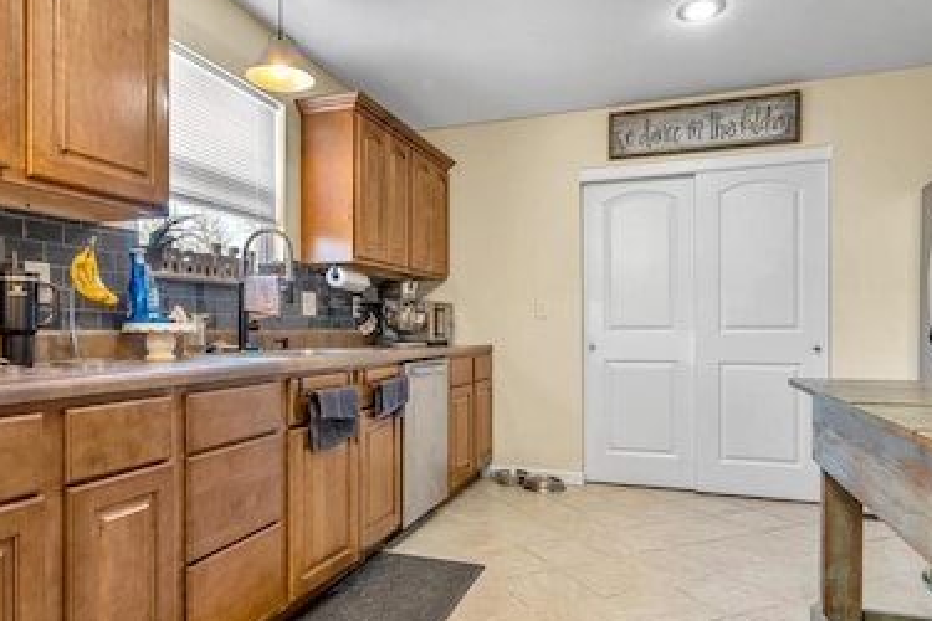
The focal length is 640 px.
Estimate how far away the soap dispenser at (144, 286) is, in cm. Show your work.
Endpoints: (140, 249), (137, 323)
Actual span ≈ 25.7 cm
Span in pixels = √((140 - 137)² + (323 - 249)²) = 74 px
Distance from the camera = focal length × actual span / span in pixels = 640 × 25.7 / 74 = 222.3 cm
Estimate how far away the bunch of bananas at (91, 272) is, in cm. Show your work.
Endpoints: (85, 241), (115, 306)
Actual span ≈ 21.4 cm
Span in pixels = √((115 - 85)² + (306 - 241)²) = 72 px
Distance from the camera = focal length × actual span / span in pixels = 640 × 21.4 / 72 = 190.2 cm
